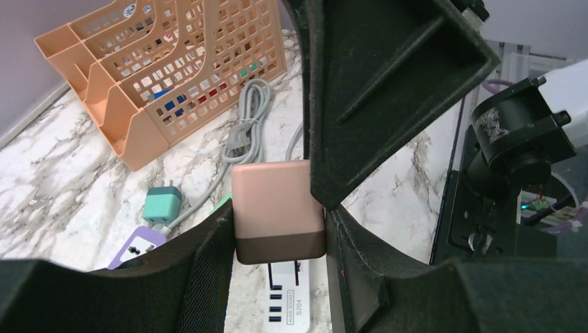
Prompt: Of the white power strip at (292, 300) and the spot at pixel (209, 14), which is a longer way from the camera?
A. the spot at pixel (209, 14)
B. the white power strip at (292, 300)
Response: A

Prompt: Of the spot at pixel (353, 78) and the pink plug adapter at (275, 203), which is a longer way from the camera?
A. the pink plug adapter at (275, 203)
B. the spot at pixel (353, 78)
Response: A

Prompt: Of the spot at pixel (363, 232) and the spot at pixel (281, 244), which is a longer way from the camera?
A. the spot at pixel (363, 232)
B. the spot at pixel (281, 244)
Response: B

